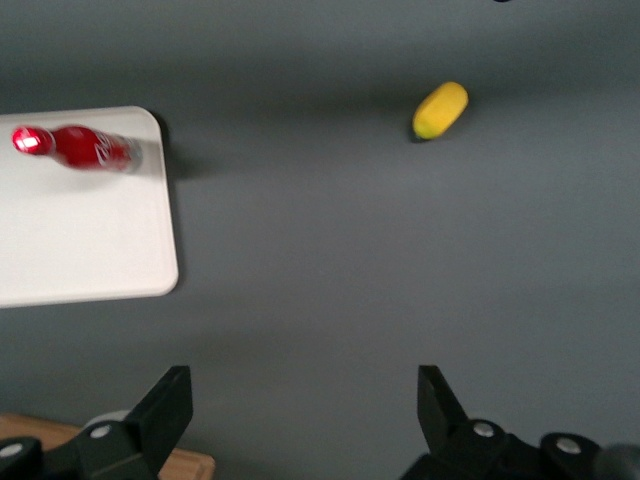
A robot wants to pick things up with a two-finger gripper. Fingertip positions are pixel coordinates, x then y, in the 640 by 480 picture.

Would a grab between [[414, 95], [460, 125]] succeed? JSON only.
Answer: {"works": true}

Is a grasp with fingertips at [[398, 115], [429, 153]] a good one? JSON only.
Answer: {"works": false, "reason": "slips"}

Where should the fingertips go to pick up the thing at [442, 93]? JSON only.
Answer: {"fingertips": [[419, 96], [453, 127]]}

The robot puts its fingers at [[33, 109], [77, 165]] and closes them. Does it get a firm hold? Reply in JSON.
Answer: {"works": true}

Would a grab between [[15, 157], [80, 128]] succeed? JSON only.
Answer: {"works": true}

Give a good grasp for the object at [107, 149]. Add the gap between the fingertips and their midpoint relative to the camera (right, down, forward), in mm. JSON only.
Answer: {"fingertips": [[57, 169], [61, 121]], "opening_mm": 49, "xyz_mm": [-273, -98, 393]}

